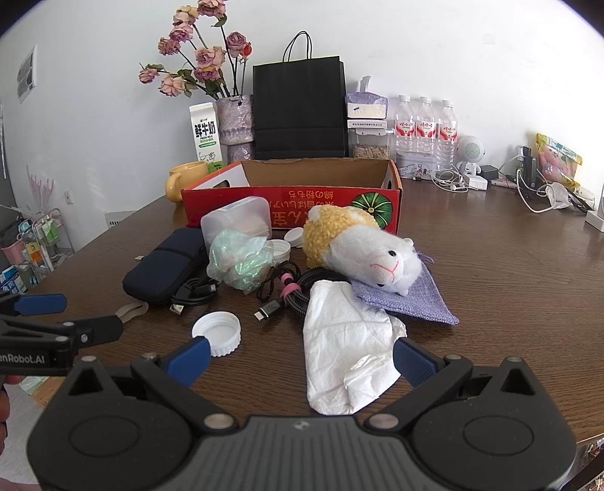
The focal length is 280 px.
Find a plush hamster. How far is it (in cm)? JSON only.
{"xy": [344, 241], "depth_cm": 23.5}
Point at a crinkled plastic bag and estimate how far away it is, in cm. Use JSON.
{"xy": [240, 258], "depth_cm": 25.3}
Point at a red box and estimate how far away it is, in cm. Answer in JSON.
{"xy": [374, 178], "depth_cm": 52.9}
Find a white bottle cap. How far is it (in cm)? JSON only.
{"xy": [221, 328], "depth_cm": 22.4}
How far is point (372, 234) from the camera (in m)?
0.230
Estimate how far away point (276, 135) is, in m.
0.704
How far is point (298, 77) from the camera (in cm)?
60.7
